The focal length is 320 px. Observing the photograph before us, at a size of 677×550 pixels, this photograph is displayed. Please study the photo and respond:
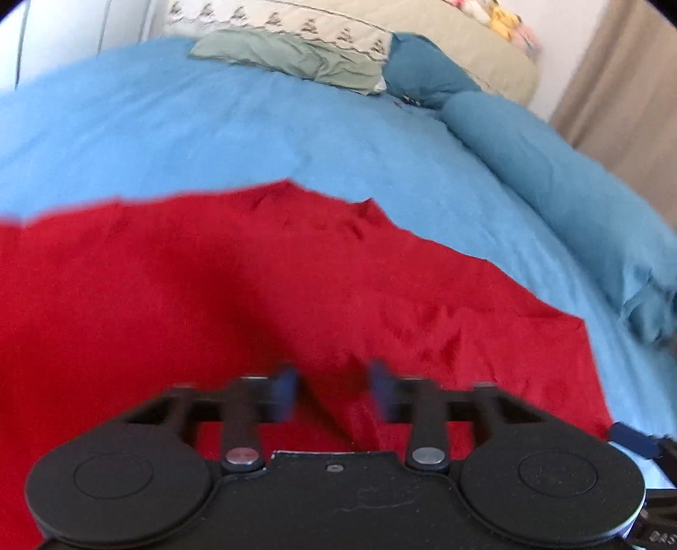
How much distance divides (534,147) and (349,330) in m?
0.65

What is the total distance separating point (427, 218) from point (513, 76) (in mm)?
1444

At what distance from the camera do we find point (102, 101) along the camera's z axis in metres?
0.31

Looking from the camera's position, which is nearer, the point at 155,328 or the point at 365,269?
the point at 155,328

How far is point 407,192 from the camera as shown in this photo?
0.38 m

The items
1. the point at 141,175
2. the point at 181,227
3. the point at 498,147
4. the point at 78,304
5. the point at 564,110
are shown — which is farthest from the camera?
the point at 564,110

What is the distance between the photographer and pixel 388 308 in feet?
0.69

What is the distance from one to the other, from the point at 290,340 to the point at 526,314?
0.24 meters

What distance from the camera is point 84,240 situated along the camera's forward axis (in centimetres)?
15.6

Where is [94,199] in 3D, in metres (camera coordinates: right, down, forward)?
(-0.190, -0.074, 0.185)

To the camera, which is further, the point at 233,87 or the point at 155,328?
the point at 233,87

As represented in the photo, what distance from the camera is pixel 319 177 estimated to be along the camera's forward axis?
32.2 cm

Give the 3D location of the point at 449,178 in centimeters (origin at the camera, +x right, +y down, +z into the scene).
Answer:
(19.5, -19.5, 48.2)

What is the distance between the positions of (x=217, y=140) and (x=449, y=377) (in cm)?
33.5

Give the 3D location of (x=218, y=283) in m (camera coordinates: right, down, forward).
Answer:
(-0.068, -0.006, 0.174)

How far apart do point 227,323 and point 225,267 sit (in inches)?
1.50

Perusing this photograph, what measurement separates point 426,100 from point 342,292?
1173 millimetres

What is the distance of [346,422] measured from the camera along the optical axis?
144 millimetres

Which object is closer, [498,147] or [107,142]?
[107,142]

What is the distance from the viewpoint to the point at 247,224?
222 mm

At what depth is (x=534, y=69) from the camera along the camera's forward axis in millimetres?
1034

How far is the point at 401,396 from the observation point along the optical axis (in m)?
0.10

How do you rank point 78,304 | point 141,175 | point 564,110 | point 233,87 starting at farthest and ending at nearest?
point 564,110, point 233,87, point 141,175, point 78,304
